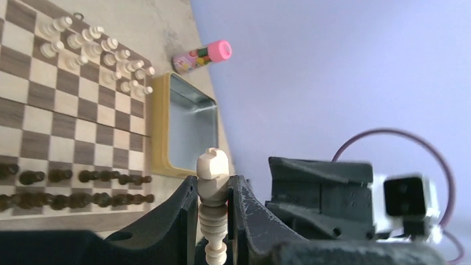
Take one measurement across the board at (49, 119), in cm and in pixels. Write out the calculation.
Actual size ≈ 23.7 cm
Edges: (49, 2), (49, 193)
Size in pixels = 193 - 2 = 191 px
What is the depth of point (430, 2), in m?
0.609
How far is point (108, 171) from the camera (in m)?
0.388
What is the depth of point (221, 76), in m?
0.830
